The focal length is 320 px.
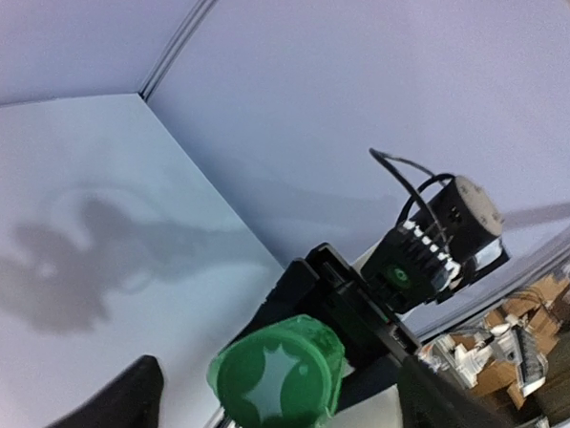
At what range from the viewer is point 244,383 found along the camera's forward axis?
74mm

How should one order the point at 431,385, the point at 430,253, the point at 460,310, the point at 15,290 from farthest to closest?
1. the point at 460,310
2. the point at 15,290
3. the point at 430,253
4. the point at 431,385

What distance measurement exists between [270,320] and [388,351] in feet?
0.239

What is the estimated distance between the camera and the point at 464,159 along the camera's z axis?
2.052 feet

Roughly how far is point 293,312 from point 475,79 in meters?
0.643

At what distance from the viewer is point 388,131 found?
0.670 metres

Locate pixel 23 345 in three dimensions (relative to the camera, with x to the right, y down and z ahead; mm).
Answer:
(-336, 171, 301)

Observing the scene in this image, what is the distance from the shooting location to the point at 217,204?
769mm

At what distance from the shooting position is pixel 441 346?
3.849 feet

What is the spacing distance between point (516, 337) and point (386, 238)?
698mm

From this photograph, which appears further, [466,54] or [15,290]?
[466,54]

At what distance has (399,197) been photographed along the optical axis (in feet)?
2.309

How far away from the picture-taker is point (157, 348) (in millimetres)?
446

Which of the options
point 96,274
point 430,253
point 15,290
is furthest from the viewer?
point 96,274

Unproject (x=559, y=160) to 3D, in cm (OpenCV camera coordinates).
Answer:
(61.0, -11.5, 53.6)

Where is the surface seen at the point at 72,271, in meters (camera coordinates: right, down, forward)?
(-0.323, 0.089, 0.416)

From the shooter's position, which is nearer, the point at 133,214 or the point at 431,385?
the point at 431,385

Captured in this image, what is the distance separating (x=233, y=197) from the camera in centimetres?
85.8

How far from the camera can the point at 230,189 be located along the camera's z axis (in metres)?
0.856

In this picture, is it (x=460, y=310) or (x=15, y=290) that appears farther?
(x=460, y=310)

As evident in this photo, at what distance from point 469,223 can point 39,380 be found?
48.8cm

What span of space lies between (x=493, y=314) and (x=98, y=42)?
115.1 centimetres

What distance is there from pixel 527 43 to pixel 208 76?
770mm
